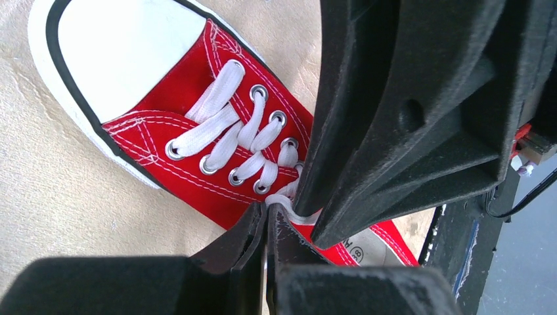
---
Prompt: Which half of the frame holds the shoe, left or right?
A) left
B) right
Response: A

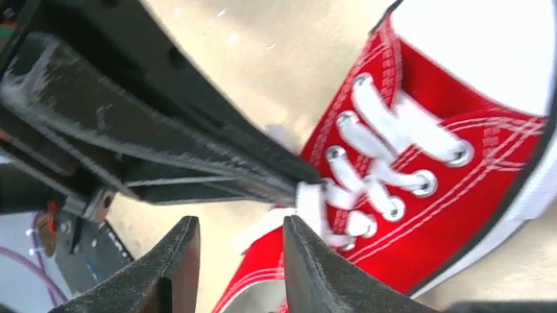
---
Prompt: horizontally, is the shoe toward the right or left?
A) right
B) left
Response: A

